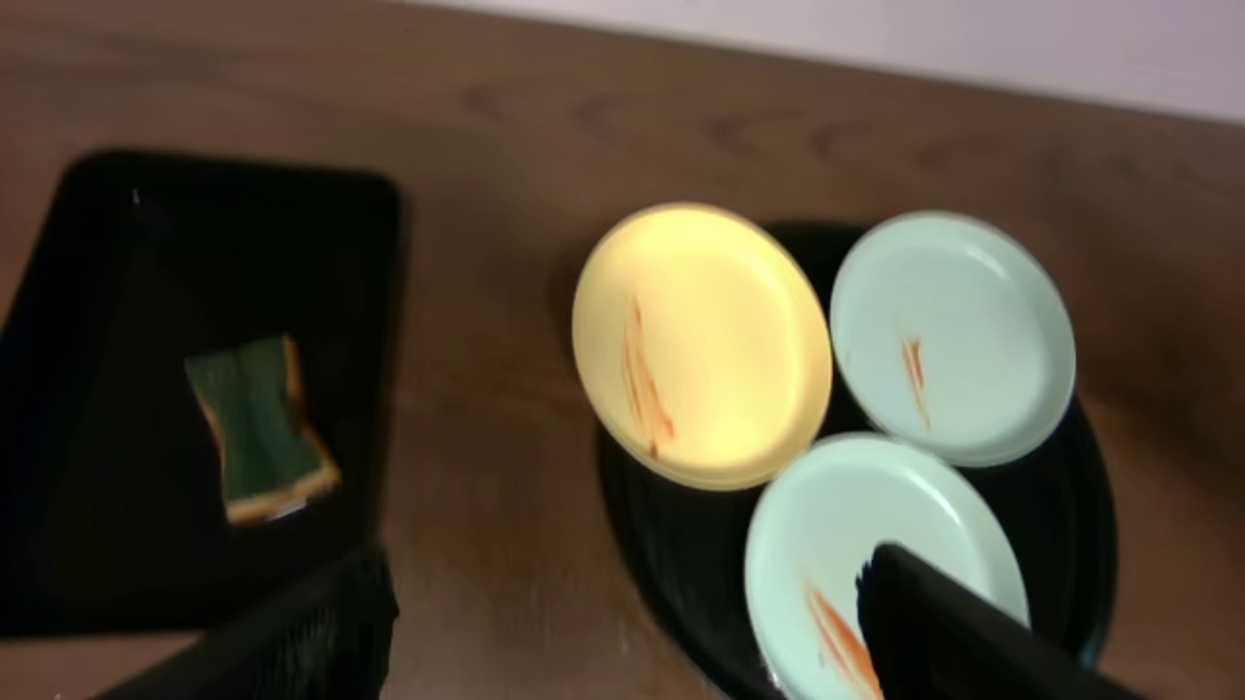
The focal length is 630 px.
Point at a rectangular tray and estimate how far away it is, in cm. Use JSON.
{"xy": [201, 255], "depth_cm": 39.4}
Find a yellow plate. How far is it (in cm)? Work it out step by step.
Position in the image: (697, 321)
Endpoints: (600, 244), (803, 448)
Span in pixels = √((803 − 600)² + (448 − 244)²) = 288 px
Physical span ≈ 18.5 cm
Depth = focal length × physical span / span in pixels = 630 × 18.5 / 288 = 40.5 cm
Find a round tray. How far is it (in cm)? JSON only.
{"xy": [681, 525], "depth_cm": 38.8}
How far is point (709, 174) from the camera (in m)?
0.504
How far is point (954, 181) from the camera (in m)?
0.558
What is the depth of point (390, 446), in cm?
37.6
